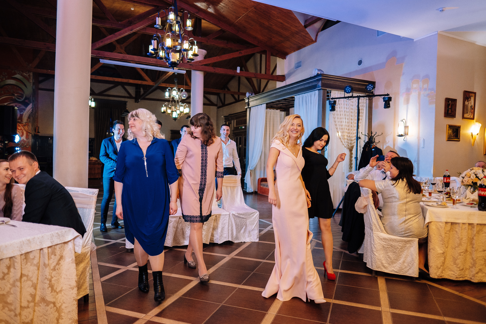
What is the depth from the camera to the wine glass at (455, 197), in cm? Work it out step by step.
Edges: (457, 187), (457, 208)
True size parallel to the image plane ≈ 22.3 cm
Apparent size = 208 − 187 = 21 px
Focal length ≈ 320 px
Distance from the camera = focal length × true size ÷ apparent size = 320 × 22.3 ÷ 21 = 339.8 cm
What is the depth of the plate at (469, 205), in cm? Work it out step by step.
Edges: (460, 204), (477, 207)
True size parallel to the image plane ≈ 20.2 cm
Apparent size = √((477 − 460)² + (207 − 204)²) = 17 px
Distance from the camera = focal length × true size ÷ apparent size = 320 × 20.2 ÷ 17 = 380.2 cm
